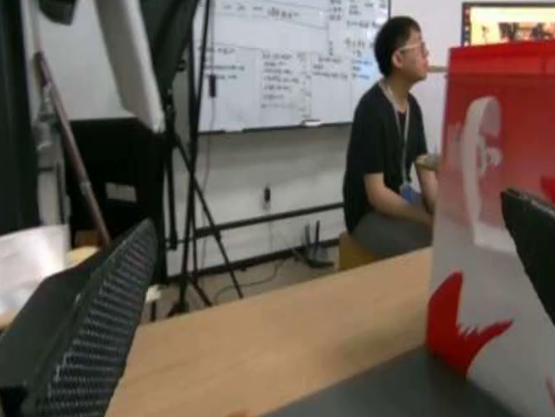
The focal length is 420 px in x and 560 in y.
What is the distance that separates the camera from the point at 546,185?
1.163 feet

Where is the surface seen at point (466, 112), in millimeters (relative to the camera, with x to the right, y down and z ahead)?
(202, -77, 434)

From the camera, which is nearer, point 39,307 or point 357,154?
point 39,307

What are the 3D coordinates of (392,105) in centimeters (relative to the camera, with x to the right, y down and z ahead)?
(53.8, -36.2, 192.0)

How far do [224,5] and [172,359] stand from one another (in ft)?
7.065

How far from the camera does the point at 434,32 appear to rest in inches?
127.63

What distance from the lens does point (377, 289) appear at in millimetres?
679

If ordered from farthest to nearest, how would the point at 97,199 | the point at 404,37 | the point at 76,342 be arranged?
1. the point at 97,199
2. the point at 404,37
3. the point at 76,342

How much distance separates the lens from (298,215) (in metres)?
3.045

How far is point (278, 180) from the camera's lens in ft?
9.664

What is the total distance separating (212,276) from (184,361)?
2296 mm

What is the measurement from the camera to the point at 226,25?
7.994 ft

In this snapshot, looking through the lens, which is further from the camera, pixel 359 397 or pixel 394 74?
pixel 394 74

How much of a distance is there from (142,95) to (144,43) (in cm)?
10.1

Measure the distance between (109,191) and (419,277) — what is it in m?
2.084

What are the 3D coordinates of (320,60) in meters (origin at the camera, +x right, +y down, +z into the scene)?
(0.288, -0.748, 2.755)

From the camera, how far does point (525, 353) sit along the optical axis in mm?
395

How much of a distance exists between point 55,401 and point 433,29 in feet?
11.750

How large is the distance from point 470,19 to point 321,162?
172.6 cm

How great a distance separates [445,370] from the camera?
0.479 meters

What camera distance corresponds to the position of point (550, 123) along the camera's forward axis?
0.343m

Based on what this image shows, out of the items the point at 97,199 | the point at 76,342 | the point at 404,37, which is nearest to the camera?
the point at 76,342

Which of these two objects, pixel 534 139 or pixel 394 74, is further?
pixel 394 74
